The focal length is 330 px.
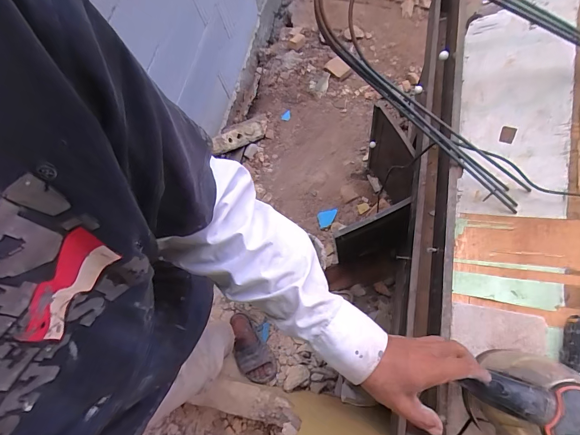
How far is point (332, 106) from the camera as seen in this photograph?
180.7cm

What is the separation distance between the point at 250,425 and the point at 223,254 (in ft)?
4.091

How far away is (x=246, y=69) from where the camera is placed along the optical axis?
2081mm

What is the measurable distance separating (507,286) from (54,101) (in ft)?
2.687

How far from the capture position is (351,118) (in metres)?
1.718

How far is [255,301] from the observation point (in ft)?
1.237

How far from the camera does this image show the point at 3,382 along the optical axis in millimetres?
242

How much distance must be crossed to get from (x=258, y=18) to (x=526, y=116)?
1748mm

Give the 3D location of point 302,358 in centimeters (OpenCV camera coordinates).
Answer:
(5.5, 55.5, 129.7)

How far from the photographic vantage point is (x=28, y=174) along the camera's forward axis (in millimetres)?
199

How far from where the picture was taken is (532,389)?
1.264ft

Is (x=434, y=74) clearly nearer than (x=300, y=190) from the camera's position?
Yes

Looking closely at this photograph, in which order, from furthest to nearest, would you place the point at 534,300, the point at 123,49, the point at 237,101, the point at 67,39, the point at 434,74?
the point at 237,101 > the point at 434,74 > the point at 534,300 > the point at 123,49 > the point at 67,39

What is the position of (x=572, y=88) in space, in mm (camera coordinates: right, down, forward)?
(628, -288, 663)

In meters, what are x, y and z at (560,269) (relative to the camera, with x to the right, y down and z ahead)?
(0.593, 0.114, 0.658)

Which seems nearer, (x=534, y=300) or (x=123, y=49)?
(x=123, y=49)

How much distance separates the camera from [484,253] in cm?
72.3

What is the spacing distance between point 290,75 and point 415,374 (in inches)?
73.11

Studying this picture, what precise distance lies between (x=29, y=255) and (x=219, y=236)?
162 millimetres

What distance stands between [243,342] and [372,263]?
62.3 centimetres

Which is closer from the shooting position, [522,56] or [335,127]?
[522,56]

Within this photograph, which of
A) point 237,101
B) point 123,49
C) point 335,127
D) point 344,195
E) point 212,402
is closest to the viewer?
point 123,49

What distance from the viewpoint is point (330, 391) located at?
131.5cm
